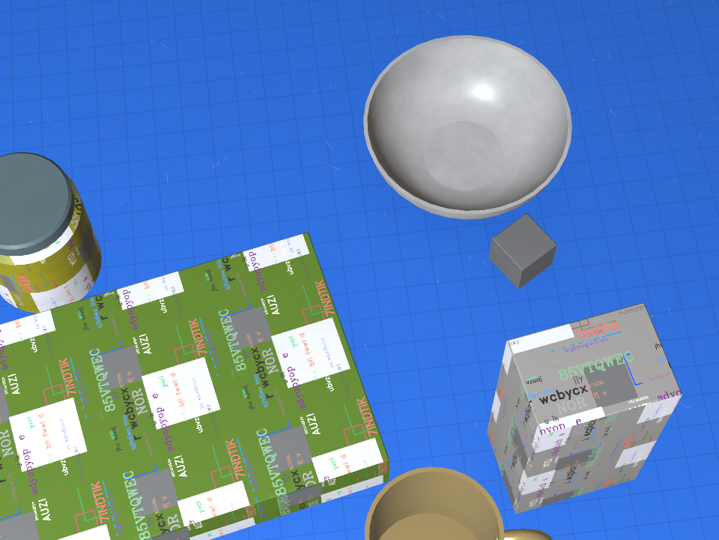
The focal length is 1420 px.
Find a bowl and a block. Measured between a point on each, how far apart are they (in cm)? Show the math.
Bowl: at (467, 126), depth ≈ 114.6 cm
Block: at (522, 250), depth ≈ 106.3 cm
Difference in the image plane ≈ 10.7 cm
Depth difference = 114.6 - 106.3 = 8.3 cm
Distance = sqrt(difference in the image plane^2 + depth difference^2) = sqrt(10.7^2 + 8.3^2) = 13.5 cm
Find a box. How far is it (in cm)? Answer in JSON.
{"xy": [580, 406], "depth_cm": 86.2}
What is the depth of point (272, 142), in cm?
114.6
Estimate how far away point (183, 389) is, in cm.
100.1
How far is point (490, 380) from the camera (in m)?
1.056
